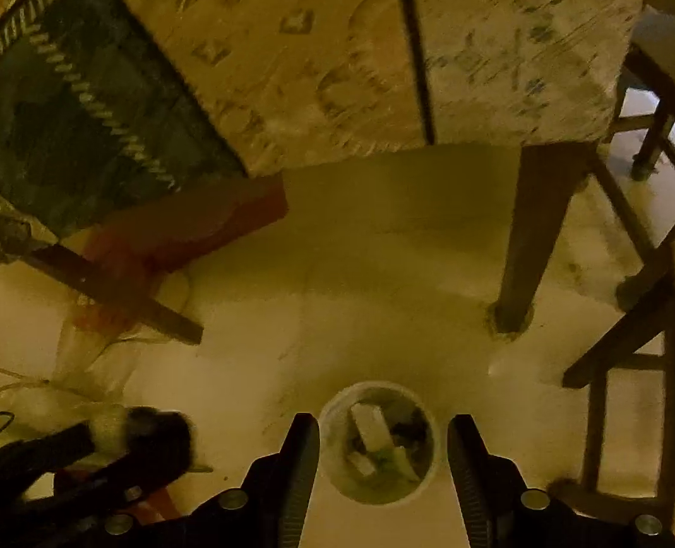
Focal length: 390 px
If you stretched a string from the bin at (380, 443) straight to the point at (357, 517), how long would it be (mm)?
Just about 183 millimetres.

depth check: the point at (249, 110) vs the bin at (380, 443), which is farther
the bin at (380, 443)

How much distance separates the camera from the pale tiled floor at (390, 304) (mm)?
It's roughly 715 millimetres from the lens.

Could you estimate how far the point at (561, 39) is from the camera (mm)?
I'd estimate 147 millimetres.

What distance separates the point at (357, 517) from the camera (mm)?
Around 569 millimetres.

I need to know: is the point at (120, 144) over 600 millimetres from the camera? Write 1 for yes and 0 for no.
0

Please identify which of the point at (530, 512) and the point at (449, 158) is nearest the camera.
The point at (530, 512).

